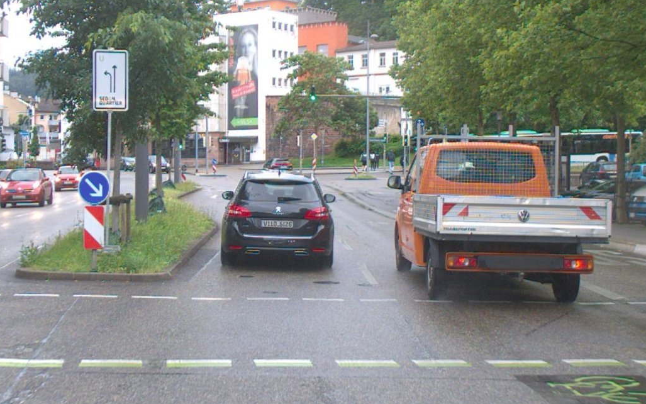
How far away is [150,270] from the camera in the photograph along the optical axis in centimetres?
1371

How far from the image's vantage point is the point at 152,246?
1570cm

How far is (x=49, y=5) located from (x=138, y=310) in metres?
6.54

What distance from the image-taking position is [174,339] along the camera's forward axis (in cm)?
927

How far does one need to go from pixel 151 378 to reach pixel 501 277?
6.16m

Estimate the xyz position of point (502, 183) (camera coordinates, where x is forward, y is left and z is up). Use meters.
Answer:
(13.51, -2.37, 0.24)

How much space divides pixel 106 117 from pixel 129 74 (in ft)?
7.89

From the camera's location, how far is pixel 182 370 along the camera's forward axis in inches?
307

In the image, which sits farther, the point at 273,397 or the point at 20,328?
the point at 20,328

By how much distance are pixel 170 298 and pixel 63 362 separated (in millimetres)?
3880

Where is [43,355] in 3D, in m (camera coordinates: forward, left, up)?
(8.32, 2.31, -1.21)

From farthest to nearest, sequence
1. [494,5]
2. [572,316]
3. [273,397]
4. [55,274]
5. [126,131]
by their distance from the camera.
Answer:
[494,5], [126,131], [55,274], [572,316], [273,397]

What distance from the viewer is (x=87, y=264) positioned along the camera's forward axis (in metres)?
13.8

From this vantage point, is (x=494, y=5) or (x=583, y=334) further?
(x=494, y=5)

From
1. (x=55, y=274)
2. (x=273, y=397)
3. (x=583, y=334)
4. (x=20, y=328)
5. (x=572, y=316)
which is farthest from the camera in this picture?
(x=55, y=274)

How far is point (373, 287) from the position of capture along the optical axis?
13699 millimetres

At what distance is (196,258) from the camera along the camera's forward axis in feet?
56.7

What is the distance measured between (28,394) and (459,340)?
4.33 m

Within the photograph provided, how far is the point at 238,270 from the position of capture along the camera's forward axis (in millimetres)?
15433

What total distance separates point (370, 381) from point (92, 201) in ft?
22.7

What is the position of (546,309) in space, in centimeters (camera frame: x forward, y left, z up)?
(1172, -253, -117)

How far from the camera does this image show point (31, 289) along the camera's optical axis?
1257cm

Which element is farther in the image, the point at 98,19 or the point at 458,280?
the point at 98,19
